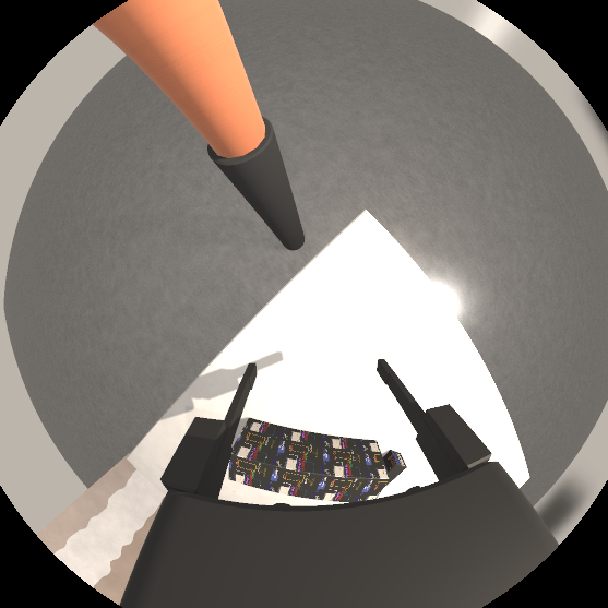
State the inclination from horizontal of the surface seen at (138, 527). approximately 90 degrees
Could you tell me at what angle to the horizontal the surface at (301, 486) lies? approximately 0 degrees
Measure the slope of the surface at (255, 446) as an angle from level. approximately 90 degrees
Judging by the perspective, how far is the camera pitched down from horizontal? approximately 85 degrees
